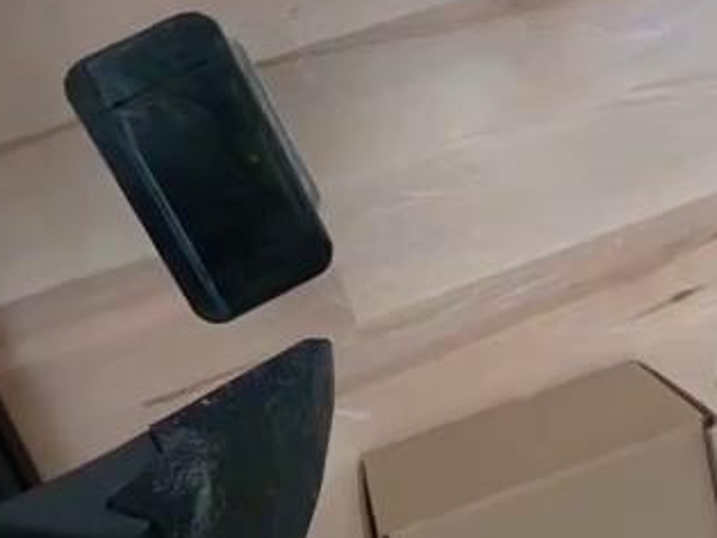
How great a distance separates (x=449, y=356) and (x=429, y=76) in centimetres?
9.3

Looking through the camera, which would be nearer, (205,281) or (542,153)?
(205,281)

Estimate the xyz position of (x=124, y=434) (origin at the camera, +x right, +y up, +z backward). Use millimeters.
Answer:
(-74, -52, -248)

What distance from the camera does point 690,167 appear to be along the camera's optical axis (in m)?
0.242

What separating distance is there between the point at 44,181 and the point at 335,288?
0.301 feet

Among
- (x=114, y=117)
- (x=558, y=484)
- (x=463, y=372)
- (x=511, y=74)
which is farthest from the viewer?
(x=463, y=372)

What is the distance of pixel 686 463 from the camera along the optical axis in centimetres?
20.9

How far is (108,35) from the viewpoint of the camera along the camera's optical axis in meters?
0.220

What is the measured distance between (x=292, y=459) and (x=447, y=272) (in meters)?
0.158

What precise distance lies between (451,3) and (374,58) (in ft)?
0.097

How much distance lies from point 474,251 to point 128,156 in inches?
5.00

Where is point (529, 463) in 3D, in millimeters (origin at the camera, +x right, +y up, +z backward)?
(51, -58, -216)

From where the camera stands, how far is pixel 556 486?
208 mm

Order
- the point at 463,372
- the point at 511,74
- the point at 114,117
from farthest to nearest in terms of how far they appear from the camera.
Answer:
the point at 463,372
the point at 511,74
the point at 114,117

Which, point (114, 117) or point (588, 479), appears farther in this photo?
point (588, 479)

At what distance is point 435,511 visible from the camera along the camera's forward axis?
0.684 ft

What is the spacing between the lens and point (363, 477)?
0.845 ft

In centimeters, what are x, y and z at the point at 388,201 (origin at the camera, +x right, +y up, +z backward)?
(1.0, 2.2, -23.7)

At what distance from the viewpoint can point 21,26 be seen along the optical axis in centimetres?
21.8

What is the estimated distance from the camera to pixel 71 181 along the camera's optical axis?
0.229 metres

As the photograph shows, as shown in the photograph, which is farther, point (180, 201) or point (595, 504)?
point (595, 504)

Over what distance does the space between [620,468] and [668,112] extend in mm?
118

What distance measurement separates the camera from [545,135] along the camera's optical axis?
23.6 centimetres
